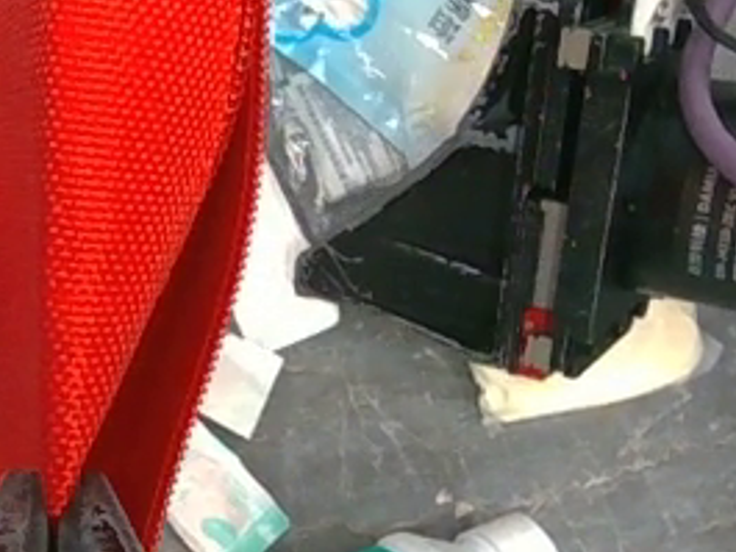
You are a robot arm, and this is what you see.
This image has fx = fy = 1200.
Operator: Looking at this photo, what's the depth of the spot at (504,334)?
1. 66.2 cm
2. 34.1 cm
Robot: 2.
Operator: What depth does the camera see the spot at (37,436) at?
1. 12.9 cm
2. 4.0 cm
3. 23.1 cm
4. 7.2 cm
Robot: 1.
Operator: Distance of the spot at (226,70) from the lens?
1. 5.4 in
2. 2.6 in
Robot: 1.
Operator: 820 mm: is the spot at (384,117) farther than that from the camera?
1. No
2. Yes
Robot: 1.
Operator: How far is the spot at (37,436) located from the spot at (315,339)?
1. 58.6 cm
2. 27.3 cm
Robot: 2.
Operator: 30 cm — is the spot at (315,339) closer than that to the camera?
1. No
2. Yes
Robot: 1.
